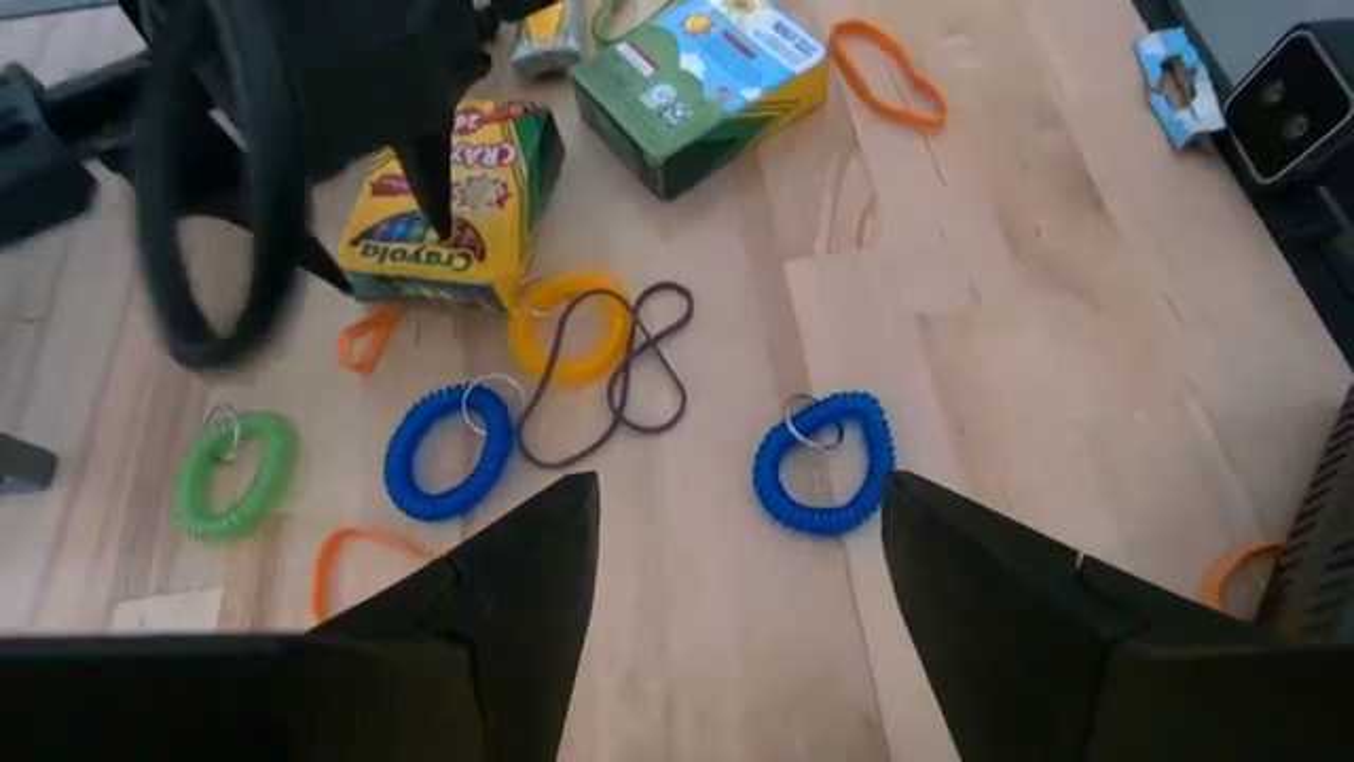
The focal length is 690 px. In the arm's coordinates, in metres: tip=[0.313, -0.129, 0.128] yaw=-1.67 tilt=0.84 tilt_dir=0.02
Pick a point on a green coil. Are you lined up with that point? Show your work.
Green coil: at (208, 525)
Spot straight below the gripper: (766, 633)
Gap right in the image ≈ -0.211 m
Gap up in the image ≈ 0.040 m
Image right, in the arm's axes = (cos(yaw), sin(yaw)) = (cos(-1.67), sin(-1.67)) = (-0.099, -0.995)
Image up, in the arm's axes = (-sin(yaw), cos(yaw)) = (0.995, -0.099)
Move = gap right · image right + gap up · image up = -0.211 · (-0.099, -0.995) + 0.040 · (0.995, -0.099) = (0.061, 0.206) m
New position = tip + move = (0.313, -0.129) + (0.061, 0.206) = (0.374, 0.077) m
Distance to move = √(0.061² + 0.206²) = 0.215 m
Lined up (within 0.02 m)? 0.215 ≥ 0.02, so no
